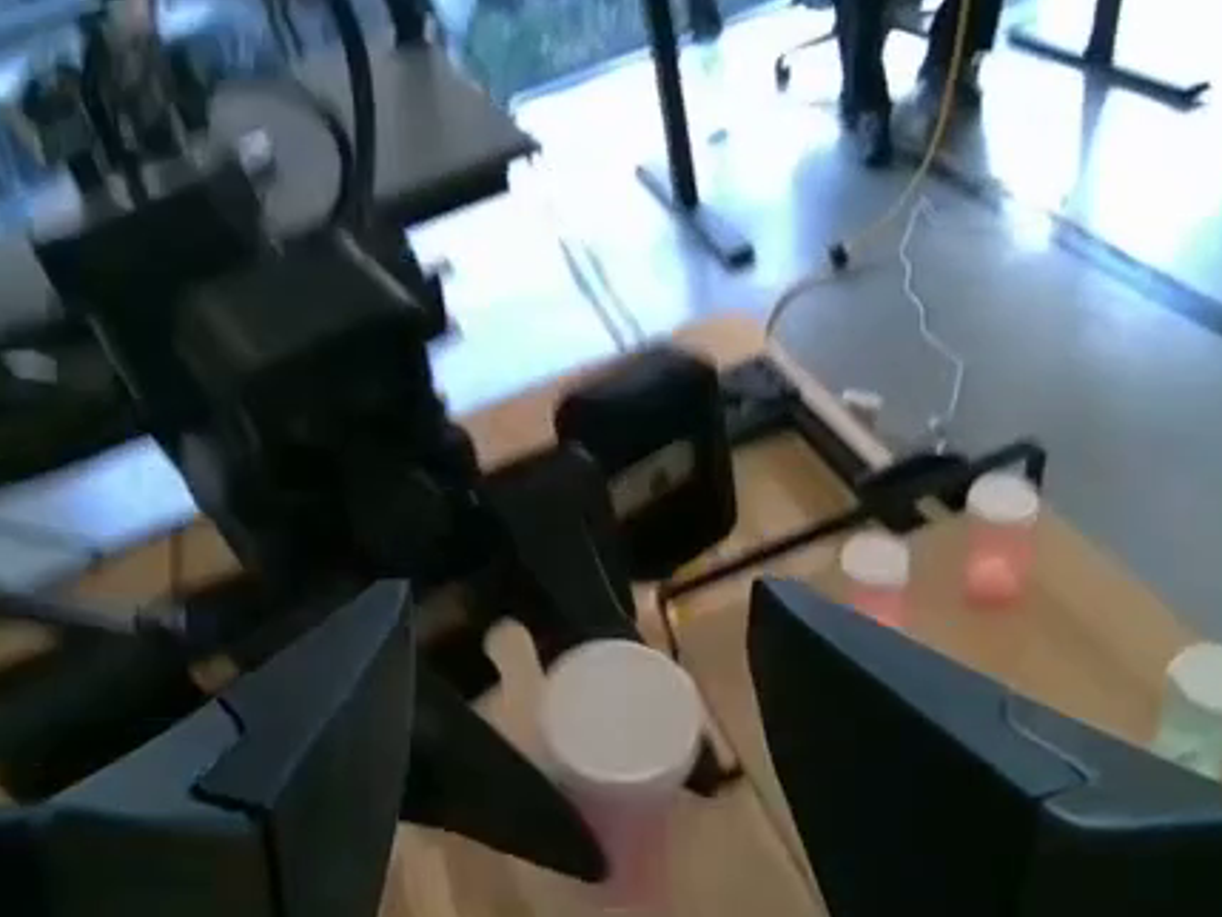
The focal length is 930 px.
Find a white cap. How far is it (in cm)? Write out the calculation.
Location: (619, 699)
Endpoints: (622, 642), (622, 787)
Span in the image = 787 - 642 = 145 px
Physical span ≈ 2.4 cm
Distance = focal length · physical span / span in the image = 930 · 2.4 / 145 = 15.4 cm
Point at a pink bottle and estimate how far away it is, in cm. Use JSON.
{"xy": [1006, 499], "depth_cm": 38.8}
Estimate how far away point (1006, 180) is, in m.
2.536
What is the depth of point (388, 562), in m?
0.207
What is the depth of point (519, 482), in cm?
20.7
